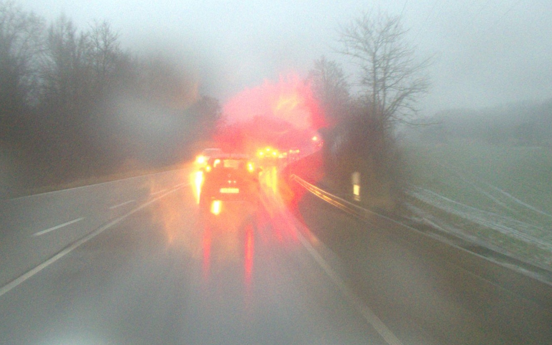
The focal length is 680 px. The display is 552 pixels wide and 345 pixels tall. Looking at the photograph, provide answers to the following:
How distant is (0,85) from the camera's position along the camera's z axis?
32154 mm

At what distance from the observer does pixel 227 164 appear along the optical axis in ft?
57.2

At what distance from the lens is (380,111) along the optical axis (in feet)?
96.7

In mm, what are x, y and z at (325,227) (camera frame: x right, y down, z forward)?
(973, 1040, 13525)

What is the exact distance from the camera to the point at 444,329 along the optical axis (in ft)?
20.6

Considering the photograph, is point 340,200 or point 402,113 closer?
point 340,200

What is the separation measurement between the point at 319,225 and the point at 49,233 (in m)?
5.32

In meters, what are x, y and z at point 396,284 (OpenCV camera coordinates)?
(1.39, 1.23, 7.97)

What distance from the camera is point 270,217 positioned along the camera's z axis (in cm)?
1733

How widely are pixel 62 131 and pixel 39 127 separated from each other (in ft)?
16.3

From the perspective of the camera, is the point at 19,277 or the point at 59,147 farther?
the point at 59,147

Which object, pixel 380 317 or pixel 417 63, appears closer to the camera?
pixel 380 317

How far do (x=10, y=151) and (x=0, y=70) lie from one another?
3.86 meters

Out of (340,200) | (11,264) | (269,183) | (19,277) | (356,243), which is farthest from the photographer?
(269,183)

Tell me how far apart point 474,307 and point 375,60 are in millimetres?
23928

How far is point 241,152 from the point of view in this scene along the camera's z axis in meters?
17.5

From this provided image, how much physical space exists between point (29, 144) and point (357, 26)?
17.1 m

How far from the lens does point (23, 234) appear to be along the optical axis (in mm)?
12092

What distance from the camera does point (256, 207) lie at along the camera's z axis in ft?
57.0

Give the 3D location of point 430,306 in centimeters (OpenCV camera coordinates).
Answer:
(155, 128, 693)

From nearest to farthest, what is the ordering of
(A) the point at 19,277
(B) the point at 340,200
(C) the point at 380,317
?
1. (C) the point at 380,317
2. (A) the point at 19,277
3. (B) the point at 340,200

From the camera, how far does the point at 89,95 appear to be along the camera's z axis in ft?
160

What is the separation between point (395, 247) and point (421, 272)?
265cm
